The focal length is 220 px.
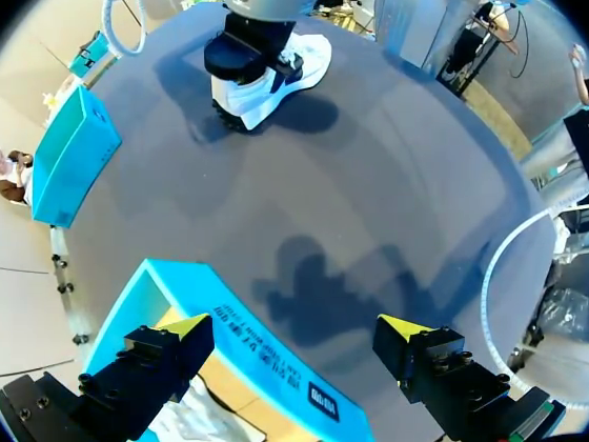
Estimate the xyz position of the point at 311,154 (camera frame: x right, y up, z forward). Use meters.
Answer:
(0.029, 0.111, 0.357)

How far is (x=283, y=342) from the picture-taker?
296mm

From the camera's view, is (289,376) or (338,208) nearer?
(289,376)

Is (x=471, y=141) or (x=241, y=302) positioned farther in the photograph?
(x=471, y=141)

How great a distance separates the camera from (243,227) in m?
0.339

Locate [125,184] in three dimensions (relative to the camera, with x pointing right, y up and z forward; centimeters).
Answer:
(-37.0, 8.6, 38.2)

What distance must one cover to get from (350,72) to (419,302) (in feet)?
1.538

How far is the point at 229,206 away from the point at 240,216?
0.025 m

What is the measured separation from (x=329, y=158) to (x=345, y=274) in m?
0.185

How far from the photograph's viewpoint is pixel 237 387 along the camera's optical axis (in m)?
0.277

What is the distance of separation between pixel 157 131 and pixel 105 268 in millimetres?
326

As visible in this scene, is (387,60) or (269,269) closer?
(269,269)

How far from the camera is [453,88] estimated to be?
1050 millimetres

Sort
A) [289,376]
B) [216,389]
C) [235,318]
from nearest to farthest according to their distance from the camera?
[289,376], [235,318], [216,389]

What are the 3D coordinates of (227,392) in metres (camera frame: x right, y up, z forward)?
(-0.112, -0.281, 0.276)

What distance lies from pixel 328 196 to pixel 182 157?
0.284 metres

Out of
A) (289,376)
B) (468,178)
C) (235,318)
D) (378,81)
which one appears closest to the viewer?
(289,376)

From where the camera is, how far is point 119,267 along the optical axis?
343 mm

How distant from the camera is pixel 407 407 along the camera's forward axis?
248mm

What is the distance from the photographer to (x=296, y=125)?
372mm

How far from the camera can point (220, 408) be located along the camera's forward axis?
0.835 ft

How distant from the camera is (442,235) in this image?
1.025 feet

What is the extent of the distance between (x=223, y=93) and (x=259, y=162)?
0.133 meters
